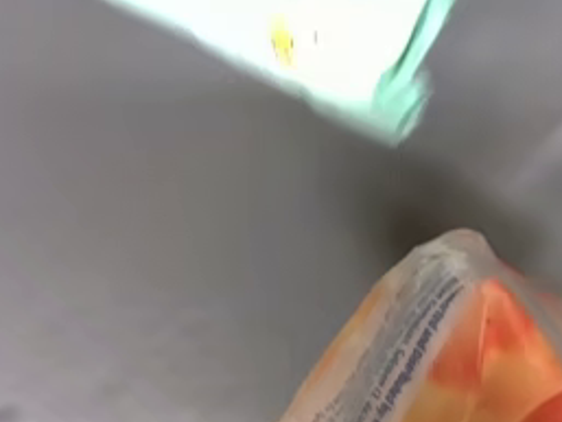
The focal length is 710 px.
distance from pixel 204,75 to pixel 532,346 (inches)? roughly 4.1 inches
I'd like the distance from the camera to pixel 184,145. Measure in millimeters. roughly 164 millimeters
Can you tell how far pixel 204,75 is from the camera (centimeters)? roughly 16.1 centimeters
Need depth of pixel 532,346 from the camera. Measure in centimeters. roughly 7.9 centimeters
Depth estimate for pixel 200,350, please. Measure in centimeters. roughly 17.2 centimeters
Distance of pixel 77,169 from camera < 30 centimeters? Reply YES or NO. YES
